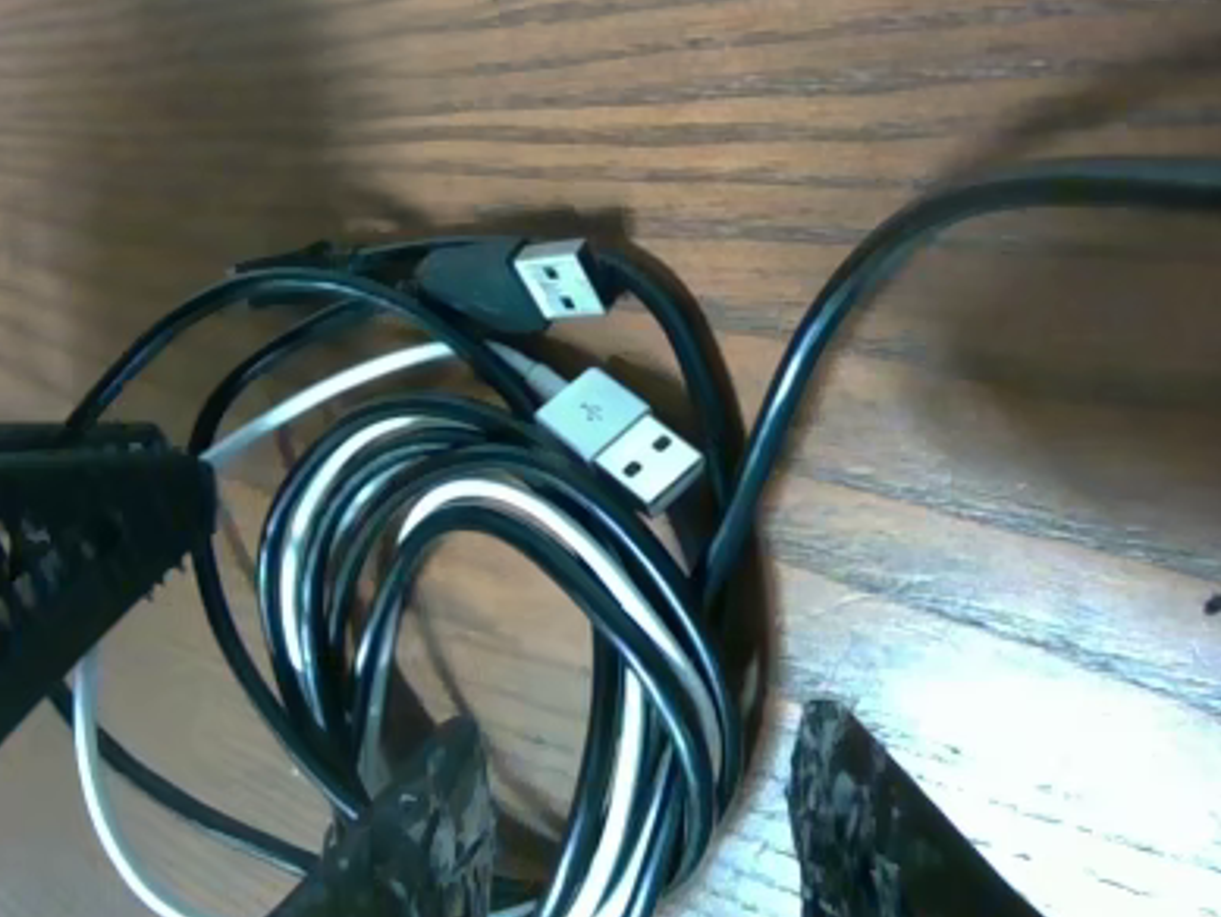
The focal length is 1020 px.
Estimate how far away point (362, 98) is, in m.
0.195
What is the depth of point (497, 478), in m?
0.161
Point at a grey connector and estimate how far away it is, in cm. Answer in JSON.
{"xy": [594, 416], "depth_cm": 15.8}
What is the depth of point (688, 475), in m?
0.153
